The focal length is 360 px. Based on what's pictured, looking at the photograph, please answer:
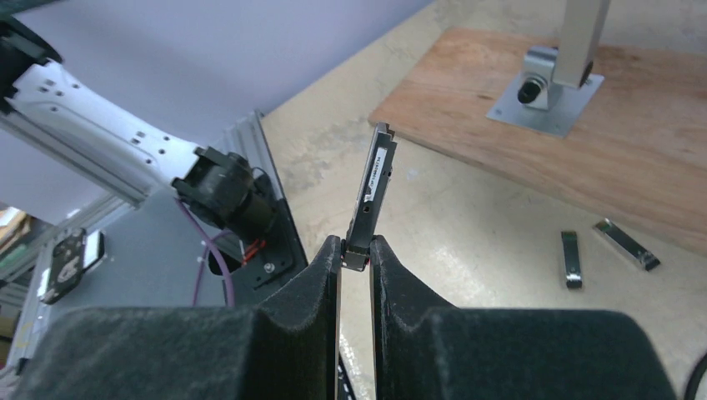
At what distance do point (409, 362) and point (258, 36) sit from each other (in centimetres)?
69.0

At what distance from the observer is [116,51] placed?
0.573m

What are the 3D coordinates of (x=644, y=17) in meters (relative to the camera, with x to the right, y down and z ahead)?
(0.365, -0.241, 0.460)

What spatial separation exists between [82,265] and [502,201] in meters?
0.729

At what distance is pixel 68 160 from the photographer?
62.4 centimetres

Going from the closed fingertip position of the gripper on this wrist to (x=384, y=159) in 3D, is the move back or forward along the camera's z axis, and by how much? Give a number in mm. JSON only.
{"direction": "back", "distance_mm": 20}

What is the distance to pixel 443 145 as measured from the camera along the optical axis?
47.5 centimetres

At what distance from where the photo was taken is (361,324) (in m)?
0.405

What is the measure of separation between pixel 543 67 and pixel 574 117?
7.0 cm

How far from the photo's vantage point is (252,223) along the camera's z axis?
0.500 meters

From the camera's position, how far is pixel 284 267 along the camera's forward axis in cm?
48.4

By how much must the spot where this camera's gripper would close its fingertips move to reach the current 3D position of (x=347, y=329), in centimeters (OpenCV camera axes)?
(-1.3, 11.5, 26.0)

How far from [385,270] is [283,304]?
0.122ft

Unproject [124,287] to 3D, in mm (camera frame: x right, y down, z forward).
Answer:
(-399, 139, 608)

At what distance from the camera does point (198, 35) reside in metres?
0.599

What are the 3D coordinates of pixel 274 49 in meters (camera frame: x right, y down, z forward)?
(-0.156, -0.284, 0.659)

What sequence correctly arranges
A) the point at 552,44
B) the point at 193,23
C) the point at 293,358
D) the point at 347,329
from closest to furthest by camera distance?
the point at 293,358, the point at 347,329, the point at 552,44, the point at 193,23

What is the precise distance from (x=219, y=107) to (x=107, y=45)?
0.195 metres

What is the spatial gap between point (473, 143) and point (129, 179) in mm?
653

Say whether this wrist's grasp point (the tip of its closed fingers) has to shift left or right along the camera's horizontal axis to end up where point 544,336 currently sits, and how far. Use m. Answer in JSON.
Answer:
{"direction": "right", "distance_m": 0.019}

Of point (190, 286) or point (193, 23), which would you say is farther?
point (193, 23)

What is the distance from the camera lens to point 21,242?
914mm

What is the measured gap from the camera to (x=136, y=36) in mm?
568

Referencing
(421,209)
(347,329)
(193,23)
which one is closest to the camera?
(347,329)

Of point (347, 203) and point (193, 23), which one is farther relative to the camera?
point (193, 23)

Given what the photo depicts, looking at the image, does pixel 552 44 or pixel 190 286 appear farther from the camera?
pixel 190 286

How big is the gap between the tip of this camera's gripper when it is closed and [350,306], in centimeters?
28.9
